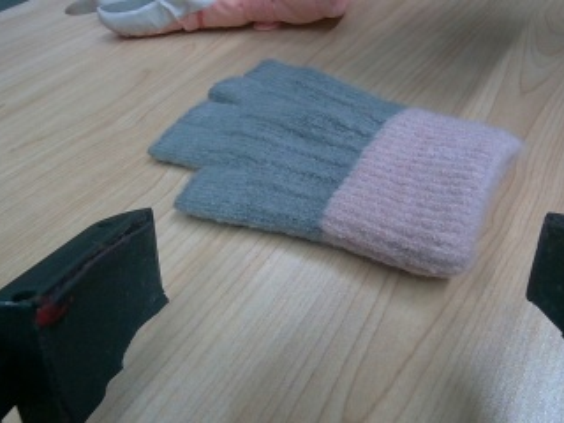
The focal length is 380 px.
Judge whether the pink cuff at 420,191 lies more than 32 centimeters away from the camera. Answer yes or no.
no
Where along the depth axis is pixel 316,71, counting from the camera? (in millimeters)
212 millimeters from the camera.
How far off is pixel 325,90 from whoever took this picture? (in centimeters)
I'd estimate 20.0 centimeters.
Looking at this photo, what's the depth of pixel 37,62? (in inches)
It's 12.0 inches away.
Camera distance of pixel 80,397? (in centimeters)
6.7 centimeters from the camera.
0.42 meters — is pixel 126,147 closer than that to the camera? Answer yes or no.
yes
